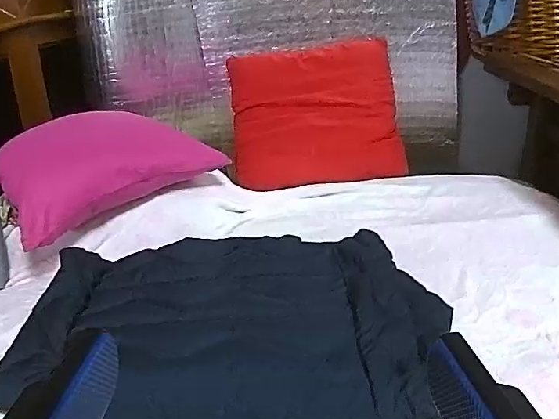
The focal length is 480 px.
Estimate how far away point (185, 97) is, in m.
1.25
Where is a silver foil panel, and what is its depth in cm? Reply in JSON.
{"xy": [261, 4], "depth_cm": 113.7}
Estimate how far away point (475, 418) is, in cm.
8.5
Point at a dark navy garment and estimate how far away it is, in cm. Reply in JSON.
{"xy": [245, 341], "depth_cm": 47.5}
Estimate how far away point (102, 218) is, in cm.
84.6
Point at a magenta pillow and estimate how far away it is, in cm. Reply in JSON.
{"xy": [96, 164], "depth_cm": 78.2}
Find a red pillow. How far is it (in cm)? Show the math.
Position in the image: (315, 113)
Edges: (233, 124), (395, 105)
Size in pixels = sqrt((395 - 233)^2 + (124 - 105)^2) = 163 px
Actual size ≈ 39.0 cm
Distance from the camera = focal length * actual size / size in pixels = 480 * 39.0 / 163 = 114.8 cm
